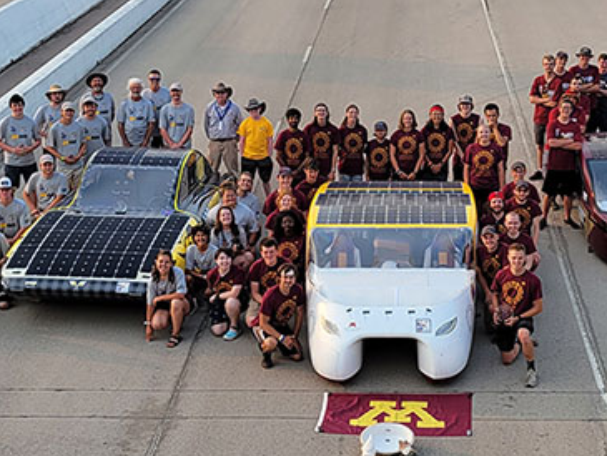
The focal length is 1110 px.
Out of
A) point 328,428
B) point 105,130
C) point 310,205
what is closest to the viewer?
point 328,428

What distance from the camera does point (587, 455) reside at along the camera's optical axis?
936 cm

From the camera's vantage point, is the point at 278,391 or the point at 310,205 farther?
the point at 310,205

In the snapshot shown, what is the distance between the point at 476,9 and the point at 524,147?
36.9ft

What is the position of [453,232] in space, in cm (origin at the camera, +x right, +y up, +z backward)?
(155, -4, -1147)

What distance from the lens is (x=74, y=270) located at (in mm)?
11898

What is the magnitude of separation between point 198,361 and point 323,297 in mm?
1496

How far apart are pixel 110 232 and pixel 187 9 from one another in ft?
57.0

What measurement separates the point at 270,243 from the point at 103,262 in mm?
1875

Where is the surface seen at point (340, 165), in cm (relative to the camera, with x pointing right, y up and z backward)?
(48, 82, -1452)

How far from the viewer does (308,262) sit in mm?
11500

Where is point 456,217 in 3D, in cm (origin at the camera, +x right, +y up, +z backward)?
(162, 11, -1173)

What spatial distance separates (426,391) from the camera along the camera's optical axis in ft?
34.1

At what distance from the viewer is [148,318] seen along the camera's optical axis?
11.7 m

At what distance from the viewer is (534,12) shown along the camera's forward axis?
27264mm

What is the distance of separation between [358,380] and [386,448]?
136 cm

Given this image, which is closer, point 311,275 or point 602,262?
point 311,275

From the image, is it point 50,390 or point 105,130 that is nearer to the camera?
point 50,390

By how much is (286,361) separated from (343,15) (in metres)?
17.6

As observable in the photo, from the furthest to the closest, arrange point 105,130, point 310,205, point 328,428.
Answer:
1. point 105,130
2. point 310,205
3. point 328,428

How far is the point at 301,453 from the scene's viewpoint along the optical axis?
951 cm

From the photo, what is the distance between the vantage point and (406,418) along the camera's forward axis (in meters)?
9.96

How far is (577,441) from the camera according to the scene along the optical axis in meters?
9.57
